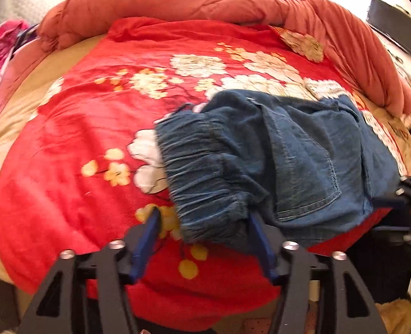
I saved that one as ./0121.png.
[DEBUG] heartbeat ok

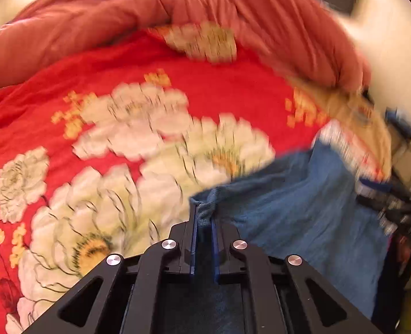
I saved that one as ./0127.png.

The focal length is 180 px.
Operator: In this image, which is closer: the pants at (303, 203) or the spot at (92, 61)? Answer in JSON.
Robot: {"answer": "pants at (303, 203)"}
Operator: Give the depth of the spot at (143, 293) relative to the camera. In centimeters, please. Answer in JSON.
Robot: {"answer_cm": 4.6}
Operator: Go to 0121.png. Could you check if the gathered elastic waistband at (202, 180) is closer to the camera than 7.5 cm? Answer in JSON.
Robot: {"answer": false}
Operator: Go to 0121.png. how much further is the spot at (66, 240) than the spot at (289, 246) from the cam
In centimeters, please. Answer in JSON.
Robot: {"answer_cm": 2.4}
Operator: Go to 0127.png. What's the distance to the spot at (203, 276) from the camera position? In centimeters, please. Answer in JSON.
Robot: {"answer_cm": 10.2}
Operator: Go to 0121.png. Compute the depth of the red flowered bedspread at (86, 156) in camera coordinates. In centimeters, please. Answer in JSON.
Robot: {"answer_cm": 14.6}
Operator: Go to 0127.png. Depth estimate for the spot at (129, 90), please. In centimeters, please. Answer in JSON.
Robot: {"answer_cm": 25.4}
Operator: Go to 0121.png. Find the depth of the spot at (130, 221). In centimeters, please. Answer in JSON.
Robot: {"answer_cm": 12.1}
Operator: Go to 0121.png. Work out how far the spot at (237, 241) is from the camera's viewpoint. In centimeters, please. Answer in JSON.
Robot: {"answer_cm": 11.5}
